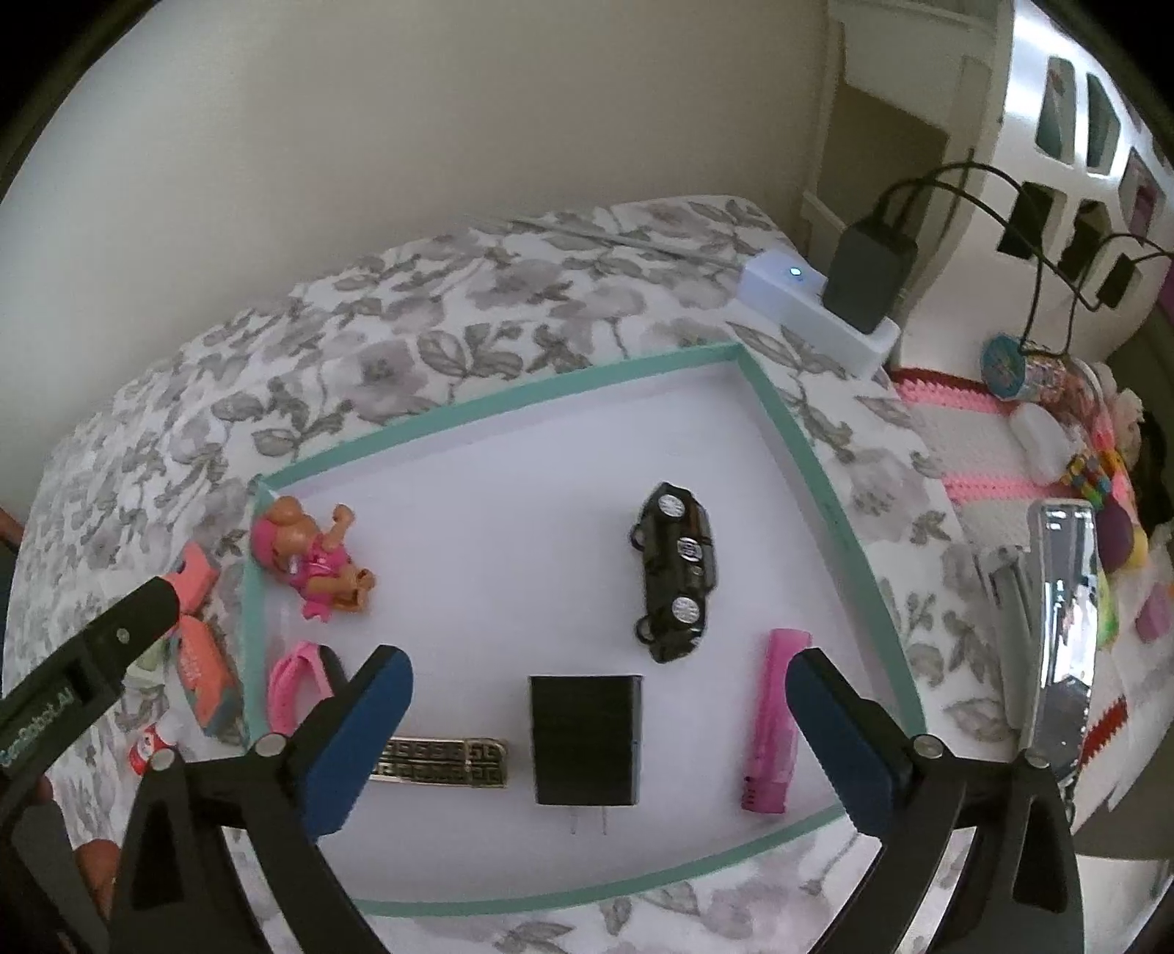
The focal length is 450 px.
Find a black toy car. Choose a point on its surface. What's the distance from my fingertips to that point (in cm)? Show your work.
Where the fingertips would meet: pixel (598, 642), depth ≈ 12.9 cm
Black toy car: pixel (676, 573), depth ≈ 17.2 cm
Ahead = object depth − fingertip depth = 17.2 − 12.9 = 4.3 cm
Right of the fingertips ≈ 3.0 cm
Down from the fingertips ≈ -1.5 cm
Total distance = √(ahead² + right² + down²) = √(4.3² + 3.0² + (-1.5)²) = 5.5 cm
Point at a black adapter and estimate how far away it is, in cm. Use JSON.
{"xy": [871, 275], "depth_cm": 19.9}
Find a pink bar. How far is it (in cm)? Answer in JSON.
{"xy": [771, 727], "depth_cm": 16.2}
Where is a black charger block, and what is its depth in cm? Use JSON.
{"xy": [585, 738], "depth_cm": 14.8}
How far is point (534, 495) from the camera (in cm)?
22.6
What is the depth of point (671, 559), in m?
0.175
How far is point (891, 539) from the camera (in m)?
0.204
